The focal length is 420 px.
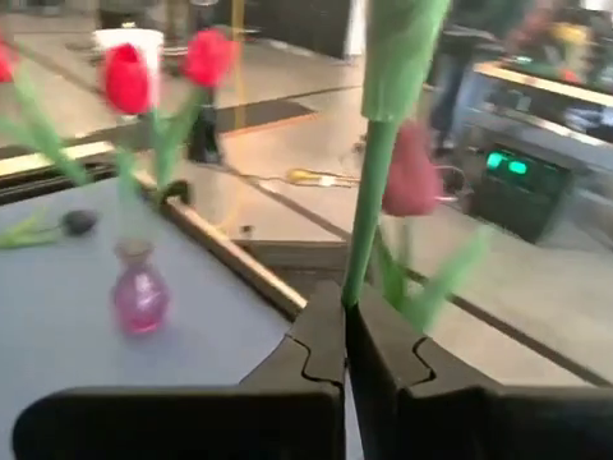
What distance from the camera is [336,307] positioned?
0.088 m

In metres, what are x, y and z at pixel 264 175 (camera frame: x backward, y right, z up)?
(-2.712, -0.273, 0.356)

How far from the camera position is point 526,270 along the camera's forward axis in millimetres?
2258

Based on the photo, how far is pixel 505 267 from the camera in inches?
88.63

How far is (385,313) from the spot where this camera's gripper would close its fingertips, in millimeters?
26

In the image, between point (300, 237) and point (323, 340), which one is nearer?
point (323, 340)

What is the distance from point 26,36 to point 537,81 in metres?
4.618

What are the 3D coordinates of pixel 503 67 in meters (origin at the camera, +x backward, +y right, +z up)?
(-2.533, 1.219, 1.007)

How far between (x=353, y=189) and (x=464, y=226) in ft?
2.410

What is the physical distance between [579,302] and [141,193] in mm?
2192

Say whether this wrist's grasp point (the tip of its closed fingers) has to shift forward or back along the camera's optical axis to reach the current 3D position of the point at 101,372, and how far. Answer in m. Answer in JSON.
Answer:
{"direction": "forward", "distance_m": 0.322}

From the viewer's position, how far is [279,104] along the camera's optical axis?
3.929 metres

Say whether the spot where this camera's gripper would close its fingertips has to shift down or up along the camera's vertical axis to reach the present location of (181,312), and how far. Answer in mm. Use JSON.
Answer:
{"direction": "down", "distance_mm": 85}

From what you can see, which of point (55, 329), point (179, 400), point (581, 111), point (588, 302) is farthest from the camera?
point (581, 111)

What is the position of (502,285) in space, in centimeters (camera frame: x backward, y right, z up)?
(-211.1, 100.9, -28.6)

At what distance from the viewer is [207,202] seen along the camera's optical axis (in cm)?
233.8

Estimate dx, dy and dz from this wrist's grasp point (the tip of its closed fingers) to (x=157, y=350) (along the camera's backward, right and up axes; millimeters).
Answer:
(-354, -179, -118)

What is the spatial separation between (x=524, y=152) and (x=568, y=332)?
3.507 feet

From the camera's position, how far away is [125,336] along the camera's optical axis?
1.556 ft

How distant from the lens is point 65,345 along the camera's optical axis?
1.482ft

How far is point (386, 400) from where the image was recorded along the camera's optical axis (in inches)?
2.59

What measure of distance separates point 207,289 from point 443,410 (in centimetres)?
53.7

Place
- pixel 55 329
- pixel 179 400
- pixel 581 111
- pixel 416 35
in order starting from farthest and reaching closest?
pixel 581 111, pixel 55 329, pixel 416 35, pixel 179 400

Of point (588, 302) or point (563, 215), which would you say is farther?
point (563, 215)

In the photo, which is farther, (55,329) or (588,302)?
(588,302)

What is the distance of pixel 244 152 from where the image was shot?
2.978 metres

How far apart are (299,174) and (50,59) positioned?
277.6cm
